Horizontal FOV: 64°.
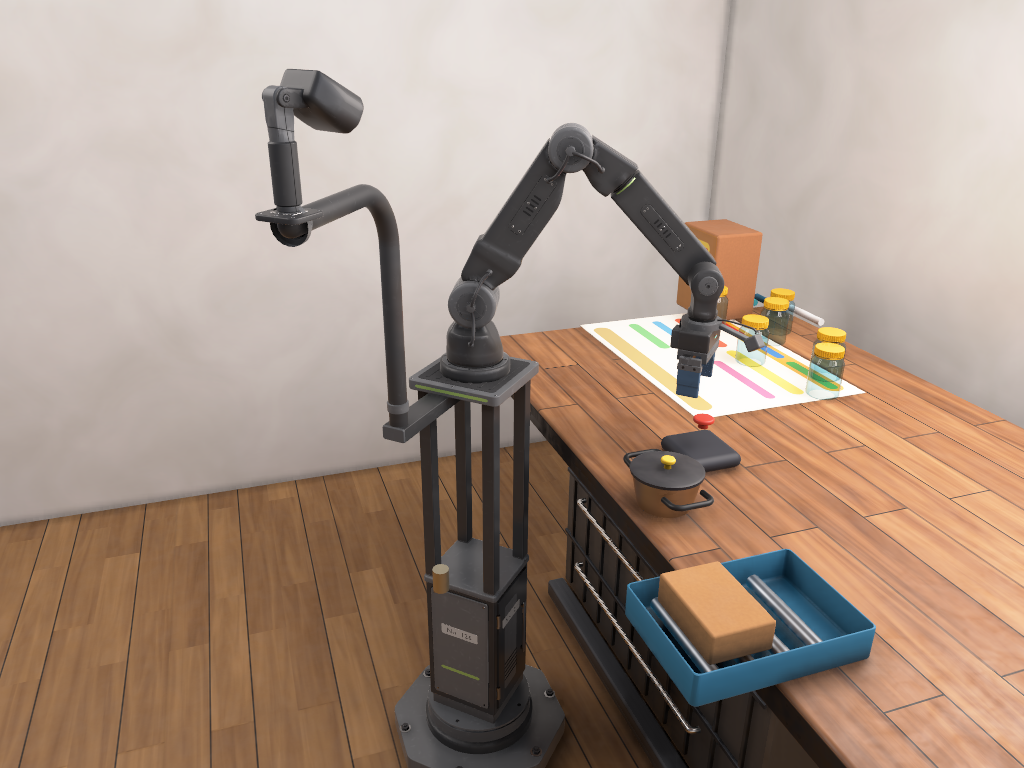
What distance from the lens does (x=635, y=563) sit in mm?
1922

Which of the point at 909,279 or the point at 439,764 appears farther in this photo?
the point at 909,279

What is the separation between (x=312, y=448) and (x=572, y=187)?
1314 millimetres

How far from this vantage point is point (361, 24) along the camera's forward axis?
2450mm

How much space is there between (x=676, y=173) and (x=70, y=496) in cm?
238.4

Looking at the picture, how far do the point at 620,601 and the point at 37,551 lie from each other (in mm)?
1825

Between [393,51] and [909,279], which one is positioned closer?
[909,279]

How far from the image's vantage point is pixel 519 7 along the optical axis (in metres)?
2.58

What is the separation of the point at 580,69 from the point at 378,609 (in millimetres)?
1844

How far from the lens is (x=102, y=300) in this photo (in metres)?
2.51

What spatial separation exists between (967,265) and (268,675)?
203.9cm

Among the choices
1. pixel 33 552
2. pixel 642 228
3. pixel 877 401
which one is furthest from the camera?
pixel 33 552

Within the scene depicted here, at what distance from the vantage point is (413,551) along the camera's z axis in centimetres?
255.7

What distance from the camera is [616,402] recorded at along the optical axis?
1733 mm

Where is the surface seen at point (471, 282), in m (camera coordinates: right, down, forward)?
(-0.072, -0.181, 1.449)

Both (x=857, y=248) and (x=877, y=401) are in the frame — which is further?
(x=857, y=248)

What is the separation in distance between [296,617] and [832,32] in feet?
7.46

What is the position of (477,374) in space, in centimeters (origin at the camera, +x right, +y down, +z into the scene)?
(-6.3, -1.7, 148.8)

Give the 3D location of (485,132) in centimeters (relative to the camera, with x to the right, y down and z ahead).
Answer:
(-8.8, -83.4, 269.9)

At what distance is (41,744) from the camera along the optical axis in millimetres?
1862

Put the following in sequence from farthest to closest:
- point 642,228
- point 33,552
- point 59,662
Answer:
point 33,552 > point 59,662 > point 642,228

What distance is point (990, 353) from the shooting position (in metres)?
2.00

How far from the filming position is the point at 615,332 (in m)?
2.12
